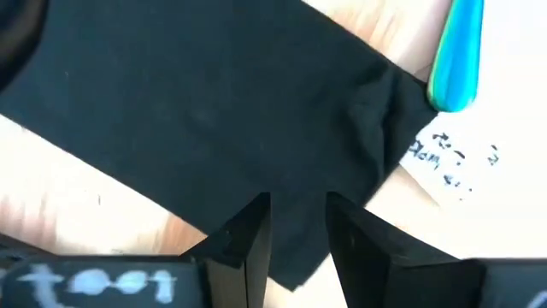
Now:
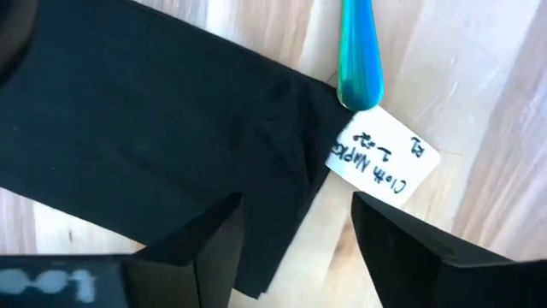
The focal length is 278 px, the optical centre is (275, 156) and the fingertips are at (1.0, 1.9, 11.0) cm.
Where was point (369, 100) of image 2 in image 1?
[457, 103]
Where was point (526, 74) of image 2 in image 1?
out of view
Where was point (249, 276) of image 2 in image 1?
[291, 266]
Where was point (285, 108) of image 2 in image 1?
[371, 95]
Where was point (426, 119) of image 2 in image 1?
[508, 128]
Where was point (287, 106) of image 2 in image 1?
[374, 94]
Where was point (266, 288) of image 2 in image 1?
[304, 280]
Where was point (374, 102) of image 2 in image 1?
[462, 106]
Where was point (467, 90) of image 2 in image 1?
out of view
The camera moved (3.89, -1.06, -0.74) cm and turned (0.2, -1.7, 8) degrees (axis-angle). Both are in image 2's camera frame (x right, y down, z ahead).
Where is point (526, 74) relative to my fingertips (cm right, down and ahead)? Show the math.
In image 1: out of view, so can't triangulate
Depth by eye ≈ 12.8 cm
Right of the camera = (x - centre x) · depth / focal length = (526 - 275) · 12.8 / 278 = 11.6 cm
Down from the camera = (y - centre y) · depth / focal length = (74 - 156) · 12.8 / 278 = -3.8 cm
From the fingertips = (right, down, depth) - fingertips = (11.6, -3.8, 12.8) - (1.0, 1.9, 11.0) = (10.6, -5.7, 1.8) cm
Between the fingers? no
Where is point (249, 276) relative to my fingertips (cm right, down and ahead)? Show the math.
In image 1: (291, 266)
Lens distortion: small
With the camera's turn undone = (291, 266) rotated by (-0.2, 1.7, -8) degrees = (315, 264)
Parallax in x = 315 - 249 = 66 px
Pixels from centre = 315 - 275 = 40 px
Depth = (focal length · move right - pixels from centre · move ahead) / parallax = (278 · 3.89 - 40 · (-0.74)) / 66 = (1081.42 - (-29.6)) / 66 = 1111.02 / 66 = 16.8 cm
Right of the camera = (x - centre x) · depth / focal length = (249 - 275) · 16.8 / 278 = -1.6 cm
Down from the camera = (y - centre y) · depth / focal length = (276 - 156) · 16.8 / 278 = 7.3 cm
From the fingertips = (right, down, depth) - fingertips = (-1.6, 7.3, 16.8) - (1.0, 1.9, 11.0) = (-2.6, 5.4, 5.8) cm
Between the fingers? no
